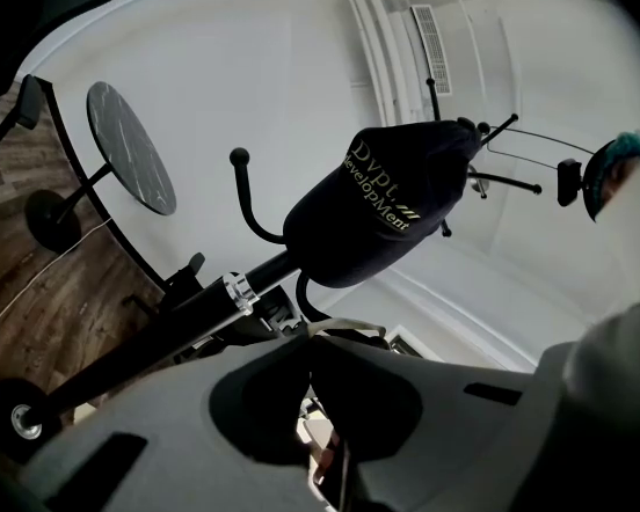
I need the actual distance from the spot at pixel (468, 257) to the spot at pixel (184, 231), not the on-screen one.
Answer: about 315.9 centimetres
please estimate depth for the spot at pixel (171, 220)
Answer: about 108.6 centimetres
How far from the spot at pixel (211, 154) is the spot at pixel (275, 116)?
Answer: about 61.5 centimetres
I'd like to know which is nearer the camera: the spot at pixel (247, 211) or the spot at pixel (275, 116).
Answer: the spot at pixel (247, 211)
